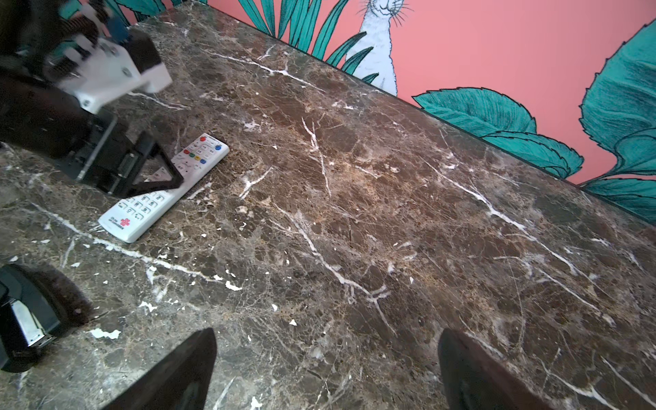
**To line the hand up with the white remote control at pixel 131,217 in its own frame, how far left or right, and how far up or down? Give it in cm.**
Left: 24.1 centimetres, down: 4.8 centimetres.

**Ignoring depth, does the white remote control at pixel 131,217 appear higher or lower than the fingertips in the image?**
Higher.

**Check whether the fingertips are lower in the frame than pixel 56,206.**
Yes.

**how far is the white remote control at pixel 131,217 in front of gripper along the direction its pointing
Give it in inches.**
7.8 inches.

